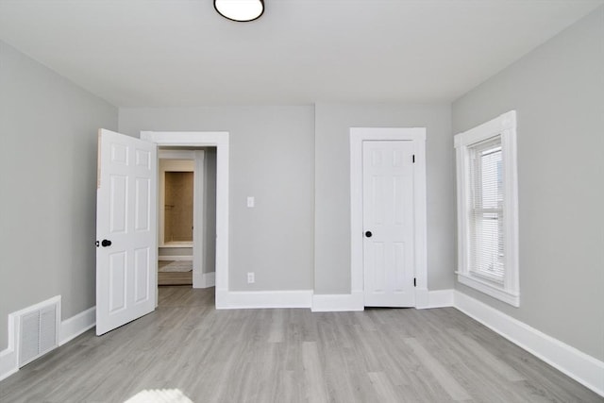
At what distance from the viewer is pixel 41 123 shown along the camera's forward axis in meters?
2.52

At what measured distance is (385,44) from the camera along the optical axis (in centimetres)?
229

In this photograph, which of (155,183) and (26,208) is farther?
(155,183)

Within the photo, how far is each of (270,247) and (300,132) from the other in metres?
1.51

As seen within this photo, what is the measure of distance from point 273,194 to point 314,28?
203cm

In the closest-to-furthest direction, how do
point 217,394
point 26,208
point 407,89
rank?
1. point 217,394
2. point 26,208
3. point 407,89

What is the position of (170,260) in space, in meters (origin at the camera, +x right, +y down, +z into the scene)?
(-3.16, 1.41, 6.98)

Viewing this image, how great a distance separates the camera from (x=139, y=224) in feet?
10.9

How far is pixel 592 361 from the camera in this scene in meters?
1.95

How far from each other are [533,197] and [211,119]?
11.4 feet

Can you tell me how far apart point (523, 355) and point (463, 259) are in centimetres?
116

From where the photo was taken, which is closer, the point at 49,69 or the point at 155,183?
the point at 49,69

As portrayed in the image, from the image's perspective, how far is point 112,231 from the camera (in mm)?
2994

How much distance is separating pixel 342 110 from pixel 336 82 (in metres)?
0.63

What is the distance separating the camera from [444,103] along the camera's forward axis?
11.8 feet

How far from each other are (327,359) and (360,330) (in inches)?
26.4

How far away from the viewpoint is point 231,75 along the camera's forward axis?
281 centimetres

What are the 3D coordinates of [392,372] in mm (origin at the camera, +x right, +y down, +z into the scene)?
(673, 1276, 2170)

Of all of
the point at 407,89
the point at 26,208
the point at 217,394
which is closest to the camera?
the point at 217,394

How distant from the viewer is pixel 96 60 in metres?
2.53

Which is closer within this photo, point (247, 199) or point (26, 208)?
point (26, 208)

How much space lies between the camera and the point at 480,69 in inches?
108

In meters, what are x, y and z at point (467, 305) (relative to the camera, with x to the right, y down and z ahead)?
(1.89, 1.18, 3.31)
